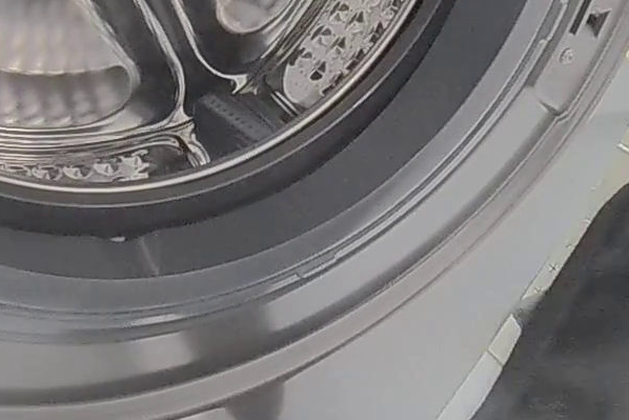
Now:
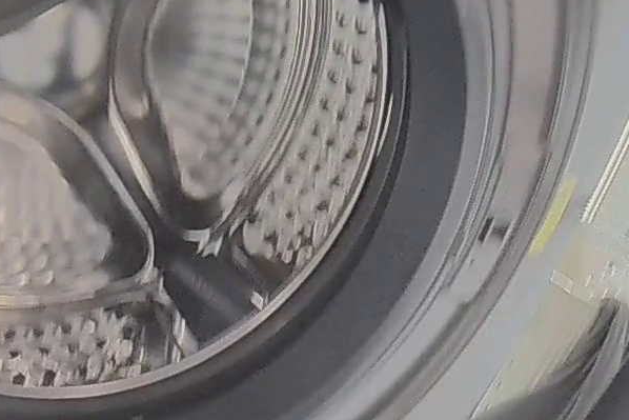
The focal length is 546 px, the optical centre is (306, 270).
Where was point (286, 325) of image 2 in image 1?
[337, 126]
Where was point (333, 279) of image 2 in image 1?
[395, 75]
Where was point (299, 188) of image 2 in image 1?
[348, 23]
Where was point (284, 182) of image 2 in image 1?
[332, 18]
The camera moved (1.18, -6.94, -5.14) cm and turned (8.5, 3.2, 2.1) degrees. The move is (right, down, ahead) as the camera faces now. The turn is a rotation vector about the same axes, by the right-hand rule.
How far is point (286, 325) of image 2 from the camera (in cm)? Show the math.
Match in image 1: (337, 126)
Lens distortion: small
Corrected for the turn = (337, 126) rotated by (-8.5, -3.2, -2.1) degrees = (302, 210)
Parallax in y = 210 - 325 = -115 px
Pixels from centre = 210 - 270 = -60 px
Depth = (focal length · move down - pixels from centre · move ahead) / parallax = (546 · (-6.94) - (-60) · (-5.14)) / (-115) = (-3789.24 - 308.4) / (-115) = -4097.64 / (-115) = 35.6 cm
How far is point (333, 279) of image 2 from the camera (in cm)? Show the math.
Match in image 1: (395, 75)
Lens distortion: too large to triangulate
Depth by eye ≈ 35.2 cm
